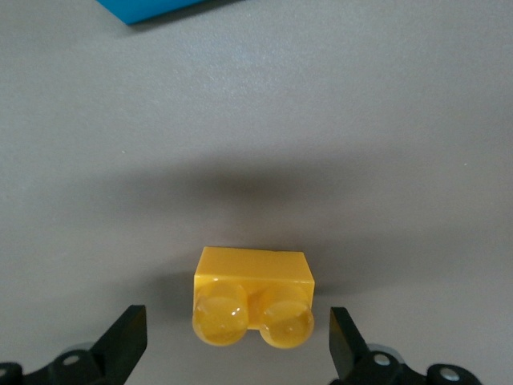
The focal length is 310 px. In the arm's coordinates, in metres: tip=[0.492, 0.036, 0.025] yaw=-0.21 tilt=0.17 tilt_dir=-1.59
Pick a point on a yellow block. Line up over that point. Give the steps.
Yellow block: at (252, 295)
Where the gripper would land: (239, 313)
Gap right in the picture ≈ 0.007 m
Gap up in the picture ≈ 0.010 m
Picture right, in the arm's axes = (cos(yaw), sin(yaw)) = (cos(-0.21), sin(-0.21)) = (0.978, -0.208)
Picture up, in the arm's axes = (-sin(yaw), cos(yaw)) = (0.208, 0.978)
Move = gap right * picture right + gap up * picture up = 0.007 * (0.978, -0.208) + 0.010 * (0.208, 0.978) = (0.009, 0.008) m
Target = tip + move = (0.492, 0.036) + (0.009, 0.008) = (0.501, 0.044) m
Distance to move = sqrt(0.009^2 + 0.008^2) = 0.012 m
Lined up to begin with (within 0.02 m)? 0.012 < 0.02, so yes
